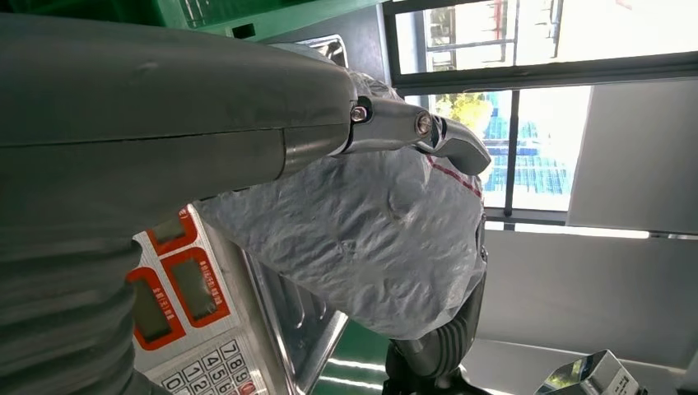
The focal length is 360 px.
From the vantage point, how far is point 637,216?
2625 millimetres

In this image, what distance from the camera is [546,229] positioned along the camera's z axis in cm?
302.5

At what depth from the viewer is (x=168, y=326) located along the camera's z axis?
243 millimetres

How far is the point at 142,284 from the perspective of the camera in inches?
8.86

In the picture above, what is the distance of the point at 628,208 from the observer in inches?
103.45

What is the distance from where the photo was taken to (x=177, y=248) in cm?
22.9

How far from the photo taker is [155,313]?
0.23 metres

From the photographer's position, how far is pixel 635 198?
2.58m
